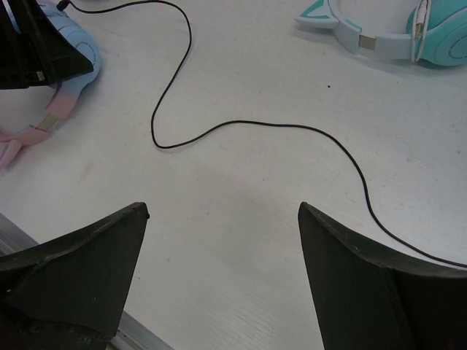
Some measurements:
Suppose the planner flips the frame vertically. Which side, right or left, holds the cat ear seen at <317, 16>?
right

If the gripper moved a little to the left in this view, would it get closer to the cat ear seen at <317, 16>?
no

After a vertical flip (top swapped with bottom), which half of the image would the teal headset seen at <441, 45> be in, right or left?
right

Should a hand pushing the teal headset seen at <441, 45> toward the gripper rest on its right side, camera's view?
yes

